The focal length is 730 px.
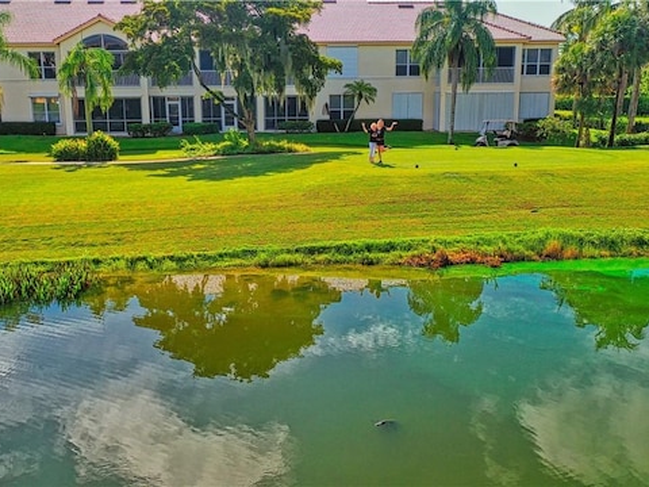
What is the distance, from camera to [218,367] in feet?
33.1

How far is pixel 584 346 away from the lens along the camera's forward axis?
10.9 meters

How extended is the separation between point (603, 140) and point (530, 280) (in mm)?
22407

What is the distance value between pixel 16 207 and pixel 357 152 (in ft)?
49.7

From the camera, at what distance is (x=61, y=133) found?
41.5 metres

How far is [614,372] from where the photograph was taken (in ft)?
32.6

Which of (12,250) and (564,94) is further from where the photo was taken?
(564,94)

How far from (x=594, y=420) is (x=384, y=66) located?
37.2 metres

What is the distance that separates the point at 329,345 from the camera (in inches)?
430

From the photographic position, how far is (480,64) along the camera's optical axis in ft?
137

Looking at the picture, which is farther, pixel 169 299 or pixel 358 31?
pixel 358 31

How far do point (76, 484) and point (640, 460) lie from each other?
5758mm

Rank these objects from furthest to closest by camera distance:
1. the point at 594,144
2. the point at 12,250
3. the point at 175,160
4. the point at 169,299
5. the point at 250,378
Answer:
1. the point at 594,144
2. the point at 175,160
3. the point at 12,250
4. the point at 169,299
5. the point at 250,378

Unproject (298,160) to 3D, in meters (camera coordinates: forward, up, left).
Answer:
(26.51, 3.02, 0.96)

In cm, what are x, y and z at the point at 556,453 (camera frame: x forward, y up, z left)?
(778, -222, -244)

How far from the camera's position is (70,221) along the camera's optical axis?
697 inches

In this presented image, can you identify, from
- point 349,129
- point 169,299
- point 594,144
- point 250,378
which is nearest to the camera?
point 250,378

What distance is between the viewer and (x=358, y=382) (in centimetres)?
951

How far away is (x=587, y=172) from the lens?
2174cm

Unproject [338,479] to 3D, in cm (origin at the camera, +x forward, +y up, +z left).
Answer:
(736, -237, -14)

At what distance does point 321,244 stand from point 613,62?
20128mm

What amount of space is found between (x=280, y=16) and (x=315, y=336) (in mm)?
20773

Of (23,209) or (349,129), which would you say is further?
(349,129)
